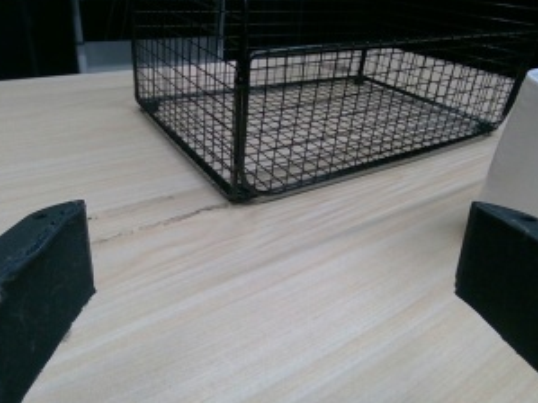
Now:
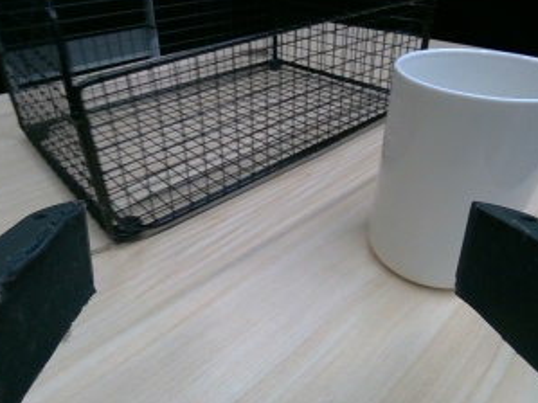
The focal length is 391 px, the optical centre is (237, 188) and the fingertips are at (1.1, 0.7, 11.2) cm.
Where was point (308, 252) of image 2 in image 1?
[407, 238]
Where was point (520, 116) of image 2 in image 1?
out of view
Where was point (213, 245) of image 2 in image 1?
[320, 218]
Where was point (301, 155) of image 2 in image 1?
[394, 158]
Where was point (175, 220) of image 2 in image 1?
[285, 192]
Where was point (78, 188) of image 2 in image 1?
[194, 154]
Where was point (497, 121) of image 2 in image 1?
out of view
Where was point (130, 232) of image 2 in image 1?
[249, 195]
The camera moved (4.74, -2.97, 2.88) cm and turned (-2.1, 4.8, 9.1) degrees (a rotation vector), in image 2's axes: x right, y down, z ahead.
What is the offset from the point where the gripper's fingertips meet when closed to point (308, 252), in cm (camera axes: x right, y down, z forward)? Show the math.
Match in image 1: (407, 238)
Lens distortion: small
With the camera's turn undone = (407, 238) rotated by (2.1, -4.8, -9.1) degrees = (373, 198)
Disparity in x = 373 − 308 = 65 px
Pixels from centre = 373 − 237 = 136 px
Depth = (focal length × move right − pixels from centre × move ahead) / disparity = (391 × 4.74 − 136 × 2.88) / 65 = (1853.34 − 391.68) / 65 = 1461.66 / 65 = 22.5 cm
Right of the camera = (x − centre x) × depth / focal length = (308 − 237) × 22.5 / 391 = 4.1 cm
Down from the camera = (y − centre y) × depth / focal length = (252 − 188) × 22.5 / 391 = 3.7 cm
Offset = (right, down, depth) − fingertips = (4.1, 3.7, 22.5) − (1.1, 0.7, 11.2) = (3.0, 3.0, 11.3) cm
Would closing now pinch that exact spot? no
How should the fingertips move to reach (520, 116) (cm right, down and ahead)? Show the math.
Match in image 1: out of view, so can't triangulate
Depth by eye ≈ 13.7 cm
Right of the camera ≈ 10.1 cm
Down from the camera ≈ -2.6 cm
Offset = (right, down, depth) − fingertips = (10.1, -2.6, 13.7) − (1.1, 0.7, 11.2) = (9.0, -3.3, 2.5) cm
Would closing now pinch that exact spot? no
